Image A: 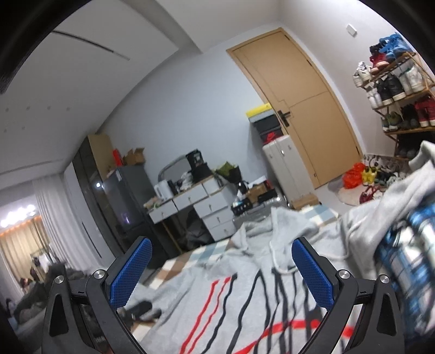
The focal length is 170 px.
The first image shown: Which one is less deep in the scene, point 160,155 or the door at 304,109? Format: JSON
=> {"estimate": "door at 304,109"}
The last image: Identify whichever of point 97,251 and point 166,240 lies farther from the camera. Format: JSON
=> {"estimate": "point 97,251"}
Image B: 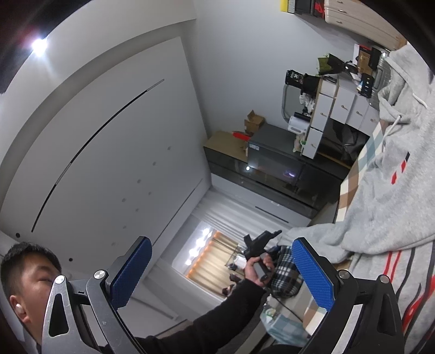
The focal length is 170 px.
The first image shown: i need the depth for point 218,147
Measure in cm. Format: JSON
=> {"estimate_cm": 191}
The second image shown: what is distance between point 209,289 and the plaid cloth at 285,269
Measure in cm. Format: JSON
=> {"estimate_cm": 316}
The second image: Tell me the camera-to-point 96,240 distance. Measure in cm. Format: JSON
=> {"estimate_cm": 173}
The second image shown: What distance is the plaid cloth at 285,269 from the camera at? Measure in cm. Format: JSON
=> {"estimate_cm": 47}
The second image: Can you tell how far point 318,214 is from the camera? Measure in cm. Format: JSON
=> {"estimate_cm": 232}
